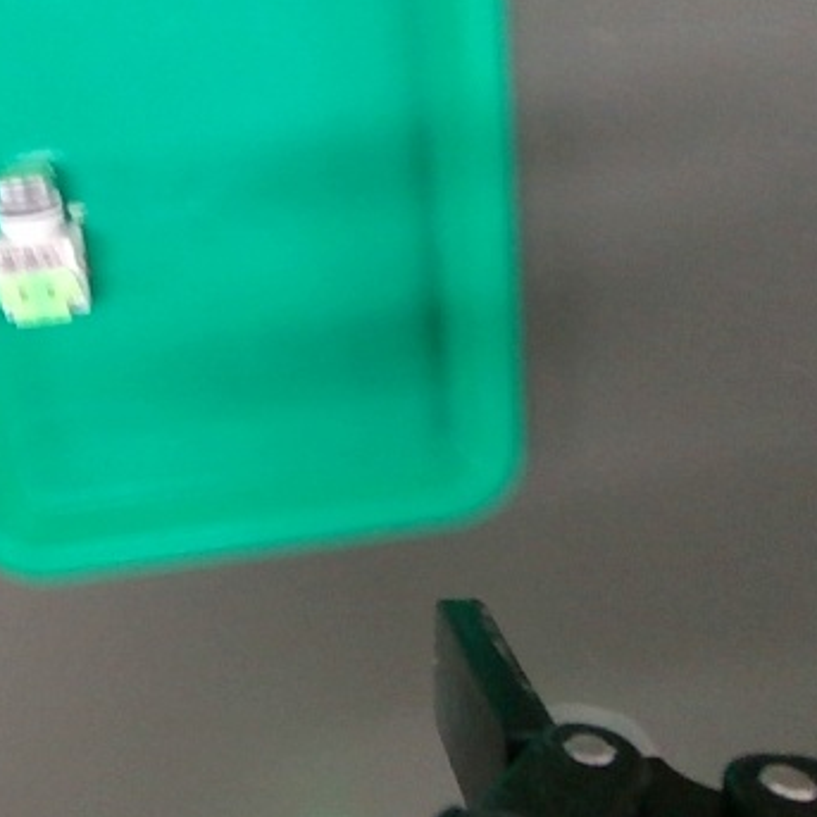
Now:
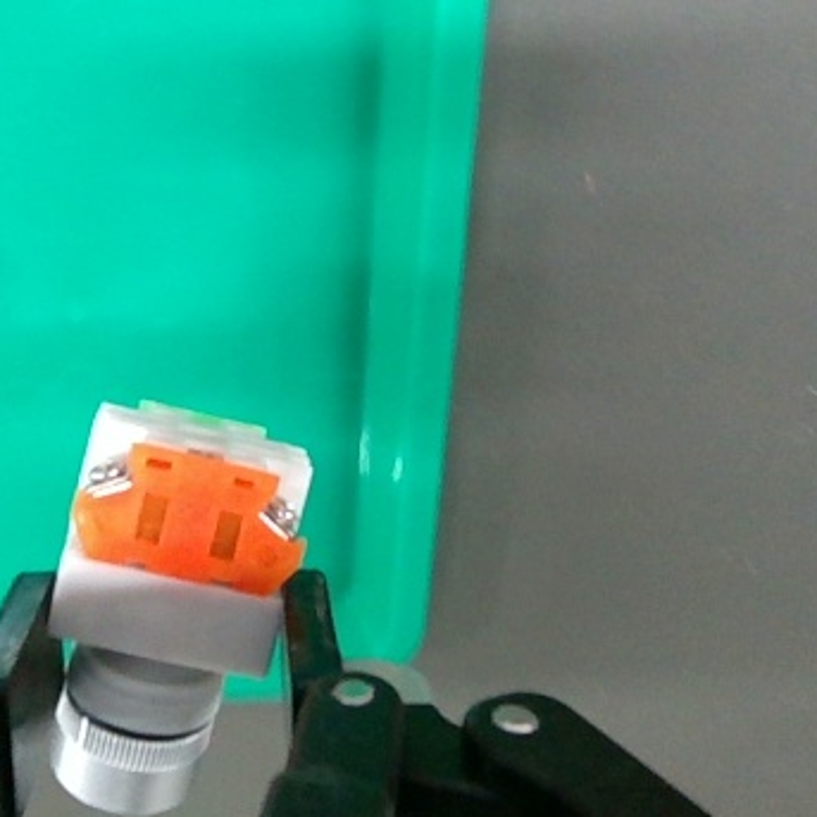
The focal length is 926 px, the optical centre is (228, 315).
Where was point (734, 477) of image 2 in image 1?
[775, 287]
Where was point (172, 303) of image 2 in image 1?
[272, 186]
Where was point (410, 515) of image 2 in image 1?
[495, 343]
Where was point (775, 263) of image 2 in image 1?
[775, 85]
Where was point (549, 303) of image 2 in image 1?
[587, 146]
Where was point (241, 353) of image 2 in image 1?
[334, 223]
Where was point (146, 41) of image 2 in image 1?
out of view
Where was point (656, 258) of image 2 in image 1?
[672, 94]
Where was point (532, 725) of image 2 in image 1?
on the gripper
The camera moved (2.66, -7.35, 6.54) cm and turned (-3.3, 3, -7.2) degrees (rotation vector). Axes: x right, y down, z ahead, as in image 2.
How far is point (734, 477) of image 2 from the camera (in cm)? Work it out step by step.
Match in image 1: (775, 287)
Lens distortion: small
With the camera's turn undone = (775, 287) rotated by (3.3, -3, 7.2) degrees = (715, 299)
Parallax in y = 299 - 477 = -178 px
Pixels from centre = 299 - 315 = -16 px
Depth = (focal length · move down - pixels from centre · move ahead) / parallax = (926 · (-7.35) - (-16) · 6.54) / (-178) = (-6806.1 - (-104.64)) / (-178) = -6701.46 / (-178) = 37.6 cm
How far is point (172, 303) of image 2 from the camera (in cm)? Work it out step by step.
Match in image 1: (272, 186)
Lens distortion: small
With the camera's turn undone = (272, 186) rotated by (3.3, -3, 7.2) degrees = (243, 135)
Parallax in y = 135 - 303 = -168 px
Pixels from centre = 135 - 315 = -180 px
Depth = (focal length · move down - pixels from centre · move ahead) / parallax = (926 · (-7.35) - (-180) · 6.54) / (-168) = (-6806.1 - (-1177.2)) / (-168) = -5628.9 / (-168) = 33.5 cm
